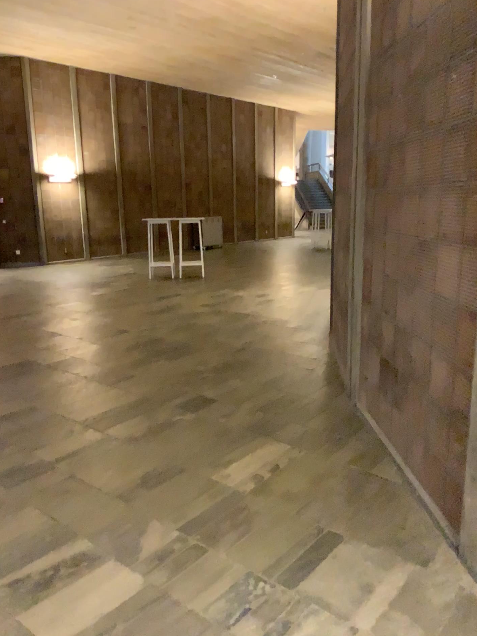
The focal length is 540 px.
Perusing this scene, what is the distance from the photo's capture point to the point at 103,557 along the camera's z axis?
233cm

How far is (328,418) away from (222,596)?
183cm

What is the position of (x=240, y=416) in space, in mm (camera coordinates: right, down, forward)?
(13, 697, 3799)

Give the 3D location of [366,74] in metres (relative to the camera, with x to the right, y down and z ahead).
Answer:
(0.83, -1.58, 3.46)

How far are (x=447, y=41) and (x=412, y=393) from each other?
1.66 m

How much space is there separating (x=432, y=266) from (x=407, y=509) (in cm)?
119

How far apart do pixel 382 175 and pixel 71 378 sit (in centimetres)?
302

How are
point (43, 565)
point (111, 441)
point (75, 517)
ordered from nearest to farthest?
point (43, 565) → point (75, 517) → point (111, 441)

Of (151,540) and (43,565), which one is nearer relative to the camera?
(43,565)

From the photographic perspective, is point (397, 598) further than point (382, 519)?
No

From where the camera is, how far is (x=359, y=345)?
3.85 m

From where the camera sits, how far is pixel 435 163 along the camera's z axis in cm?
244

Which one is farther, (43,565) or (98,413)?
(98,413)

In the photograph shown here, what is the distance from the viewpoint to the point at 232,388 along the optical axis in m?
4.32

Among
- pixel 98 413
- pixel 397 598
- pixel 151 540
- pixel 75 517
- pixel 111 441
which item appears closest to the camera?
pixel 397 598

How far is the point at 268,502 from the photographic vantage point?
273cm

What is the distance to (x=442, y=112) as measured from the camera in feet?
7.68

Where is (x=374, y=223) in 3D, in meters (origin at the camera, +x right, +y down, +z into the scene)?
(0.87, -0.60, 3.43)

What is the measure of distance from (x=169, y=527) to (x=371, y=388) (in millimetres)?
1658

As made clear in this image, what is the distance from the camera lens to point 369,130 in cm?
347

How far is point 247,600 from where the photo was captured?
2.07 metres

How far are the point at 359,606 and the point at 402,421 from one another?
115cm

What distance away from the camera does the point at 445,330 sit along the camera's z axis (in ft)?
7.76
